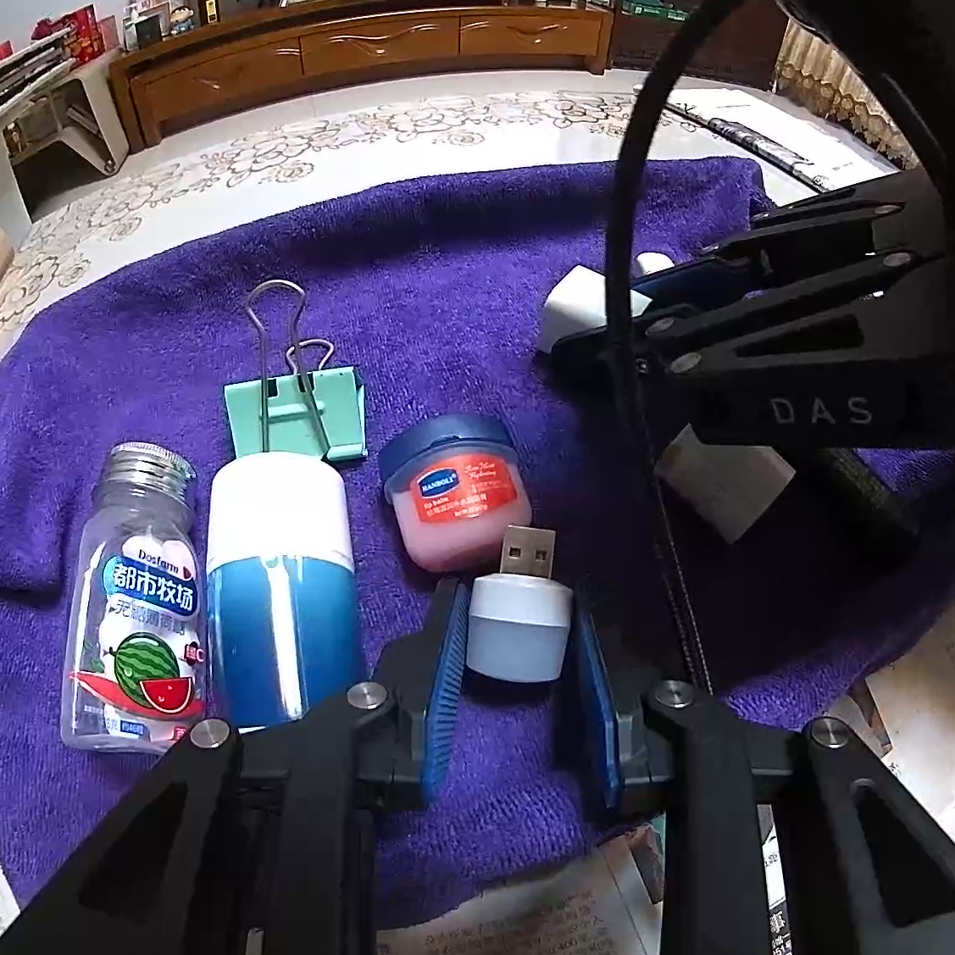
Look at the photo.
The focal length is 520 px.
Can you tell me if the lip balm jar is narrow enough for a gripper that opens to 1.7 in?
yes
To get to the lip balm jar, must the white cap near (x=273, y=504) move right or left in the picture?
right
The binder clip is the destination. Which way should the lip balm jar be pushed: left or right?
left
